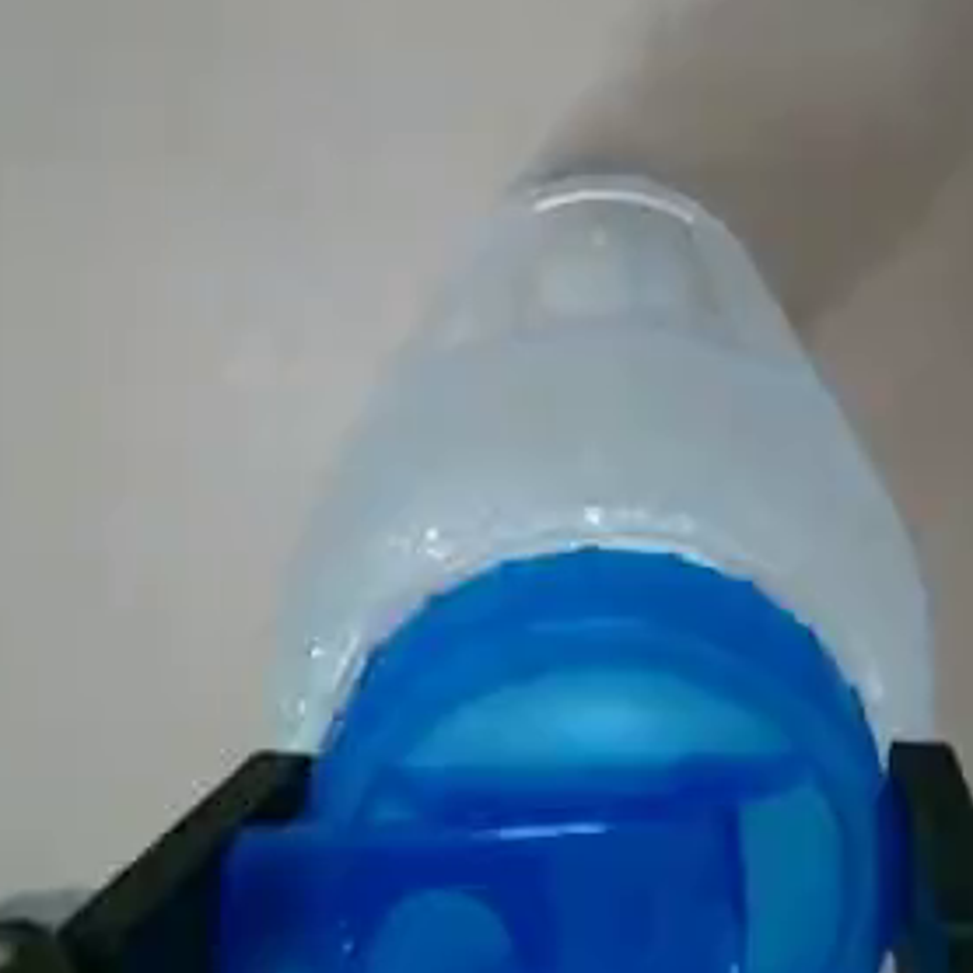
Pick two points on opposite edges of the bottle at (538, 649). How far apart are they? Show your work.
True size ≈ 7.9 cm
Endpoints: (291, 595), (927, 735)
Size in pixels = √((927 − 291)² + (735 − 595)²) = 651 px
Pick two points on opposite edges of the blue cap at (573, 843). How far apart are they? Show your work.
True size ≈ 5.8 cm
Endpoints: (300, 821), (882, 869)
Size in pixels = √((882 − 300)² + (869 − 821)²) = 584 px
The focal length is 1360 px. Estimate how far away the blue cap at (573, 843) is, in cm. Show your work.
Depth = focal length × true size ÷ size in pixels = 1360 × 5.8 ÷ 584 = 13.5 cm
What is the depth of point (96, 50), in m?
0.38
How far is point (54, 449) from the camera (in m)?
0.41
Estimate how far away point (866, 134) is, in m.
0.39
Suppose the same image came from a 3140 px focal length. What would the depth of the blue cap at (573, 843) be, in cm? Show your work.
Depth = focal length × true size ÷ size in pixels = 3140 × 5.8 ÷ 584 = 31.2 cm
